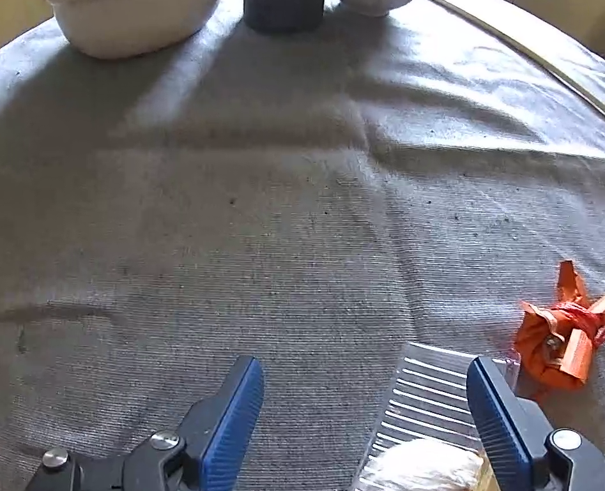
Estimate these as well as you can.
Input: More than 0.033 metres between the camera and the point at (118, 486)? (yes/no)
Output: yes
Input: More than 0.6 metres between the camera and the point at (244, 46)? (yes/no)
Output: no
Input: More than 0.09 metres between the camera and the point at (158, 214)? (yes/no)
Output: yes
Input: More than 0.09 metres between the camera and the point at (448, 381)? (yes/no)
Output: yes
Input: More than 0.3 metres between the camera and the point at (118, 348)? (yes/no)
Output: no
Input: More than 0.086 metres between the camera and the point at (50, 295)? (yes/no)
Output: yes
